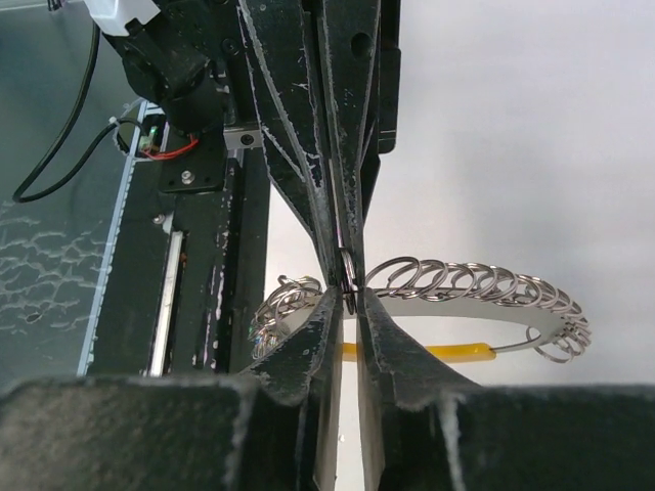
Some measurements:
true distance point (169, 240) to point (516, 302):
0.378 m
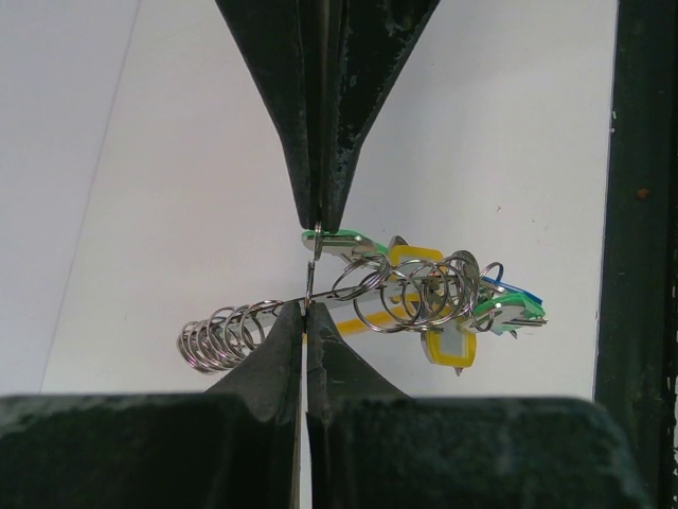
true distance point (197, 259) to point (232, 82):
0.230 m
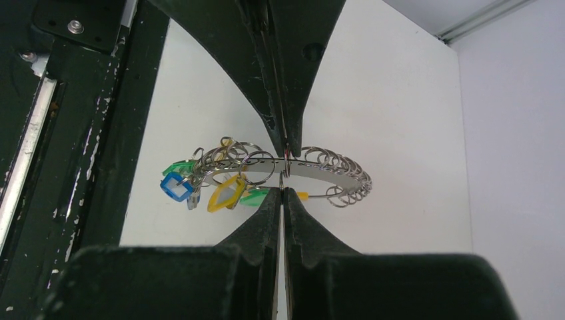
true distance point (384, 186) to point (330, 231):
0.151 m
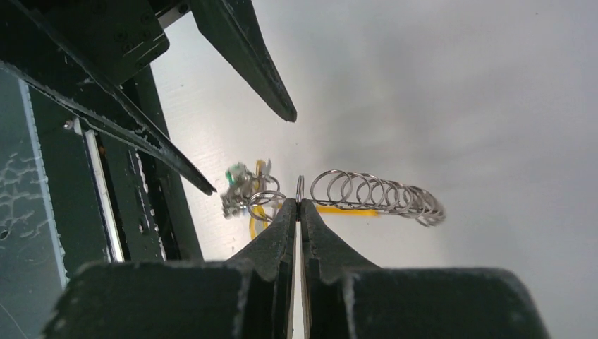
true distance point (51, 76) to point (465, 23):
0.353 m
